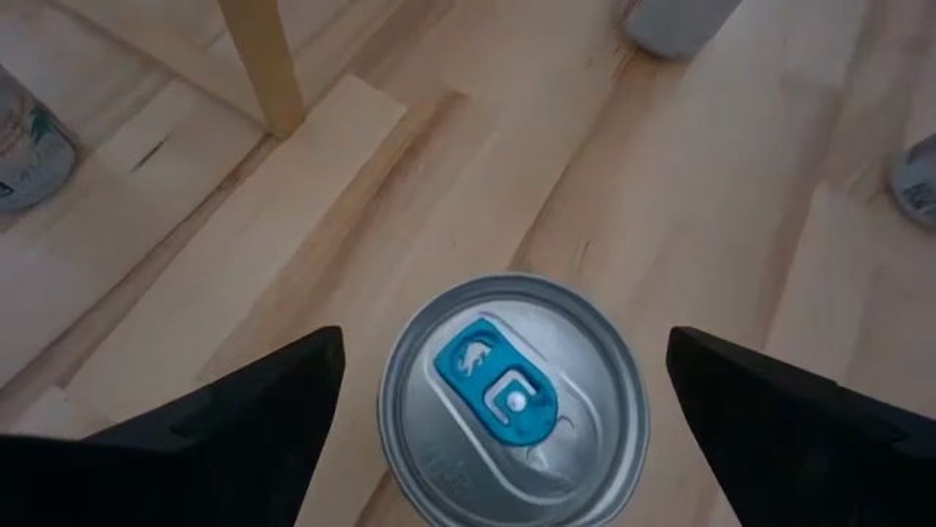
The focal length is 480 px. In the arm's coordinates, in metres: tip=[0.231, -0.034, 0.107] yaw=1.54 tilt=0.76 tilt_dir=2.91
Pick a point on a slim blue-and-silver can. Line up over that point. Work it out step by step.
Slim blue-and-silver can: pixel (512, 398)
Where the gripper would land: (514, 350)
Error right in the picture ≈ -0.005 m
Error up in the picture ≈ -0.013 m
Picture right, in the arm's axes = (cos(yaw), sin(yaw)) = (cos(1.54), sin(1.54)) = (0.031, 1.000)
Picture up, in the arm's axes = (-sin(yaw), cos(yaw)) = (-1.000, 0.031)
Move = error right × picture right + error up × picture up = -0.005 × (0.031, 1.000) + (-0.013) × (-1.000, 0.031) = (0.013, -0.005) m
Target = tip + move = (0.231, -0.034) + (0.013, -0.005) = (0.244, -0.039) m
Distance to move = √(0.013² + (-0.005)²) = 0.014 m
Already lined up (within 0.02 m)? 0.014 < 0.02, so yes
